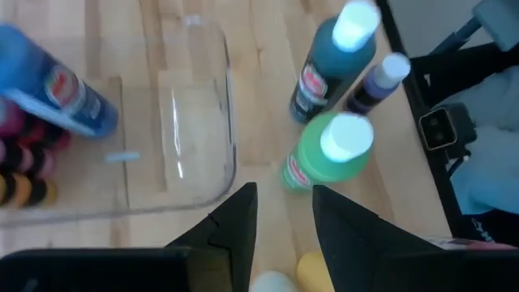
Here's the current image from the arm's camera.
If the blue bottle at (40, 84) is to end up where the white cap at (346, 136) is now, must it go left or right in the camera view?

right

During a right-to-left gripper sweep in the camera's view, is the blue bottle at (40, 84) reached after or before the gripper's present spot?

after

